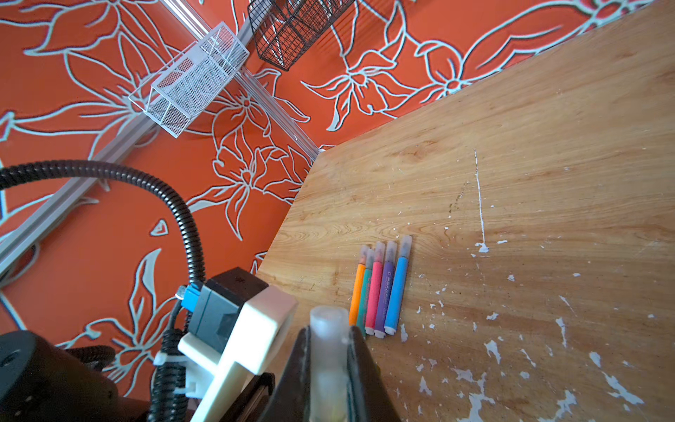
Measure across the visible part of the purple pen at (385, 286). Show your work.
Real size ~ 13.6 cm
Edge pixels: (378, 337), (392, 241)
Size in the image = sqrt((392 - 378)**2 + (337 - 241)**2) = 97 px
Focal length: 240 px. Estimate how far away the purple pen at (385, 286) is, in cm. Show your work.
Depth = focal length * real size / size in the image = 240 * 13.6 / 97 = 33.6 cm
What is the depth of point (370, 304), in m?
0.342
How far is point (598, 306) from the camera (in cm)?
20.1
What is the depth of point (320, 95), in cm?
71.7
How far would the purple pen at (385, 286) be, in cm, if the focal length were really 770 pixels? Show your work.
Depth = focal length * real size / size in the image = 770 * 13.6 / 97 = 108.0 cm
